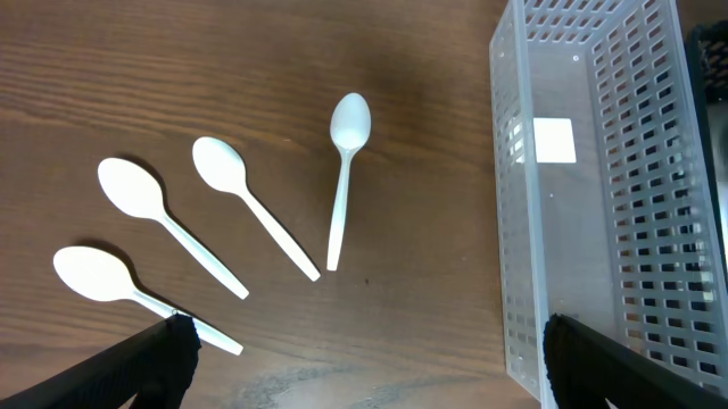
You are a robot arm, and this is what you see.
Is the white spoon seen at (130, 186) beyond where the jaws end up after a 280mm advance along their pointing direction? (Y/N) N
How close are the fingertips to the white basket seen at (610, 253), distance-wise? 329mm
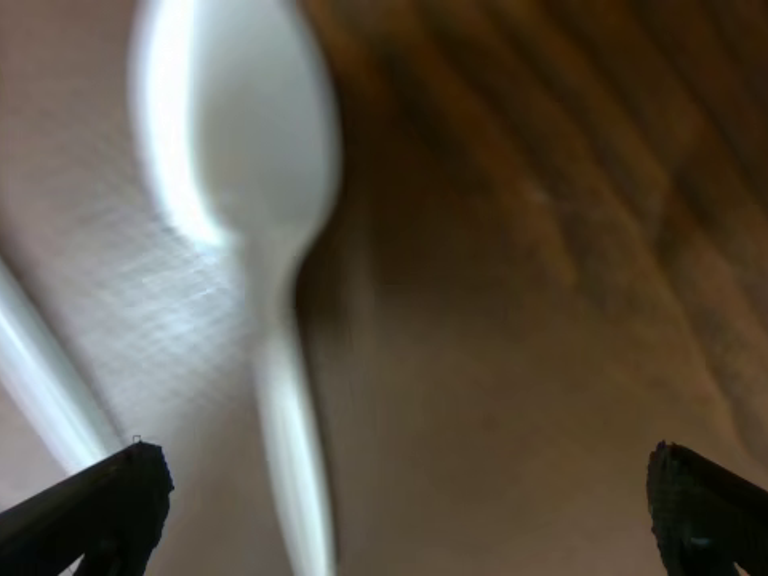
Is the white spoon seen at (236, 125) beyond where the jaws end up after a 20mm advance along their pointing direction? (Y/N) Y
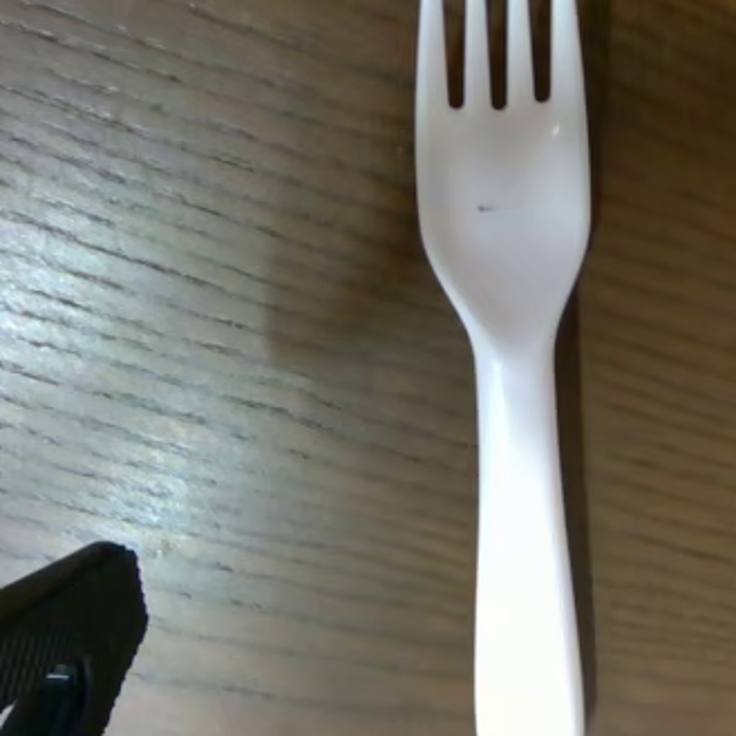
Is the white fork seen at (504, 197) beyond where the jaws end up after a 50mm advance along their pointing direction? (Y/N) N
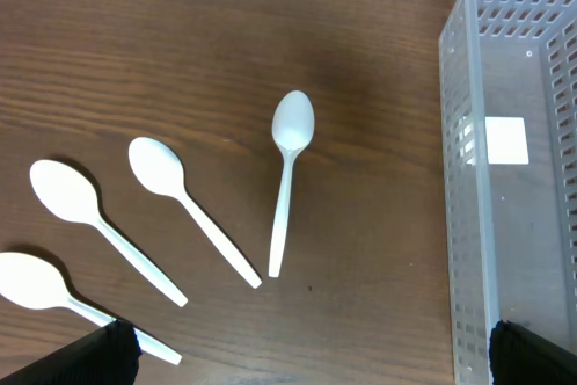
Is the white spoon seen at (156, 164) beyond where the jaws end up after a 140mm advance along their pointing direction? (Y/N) Y
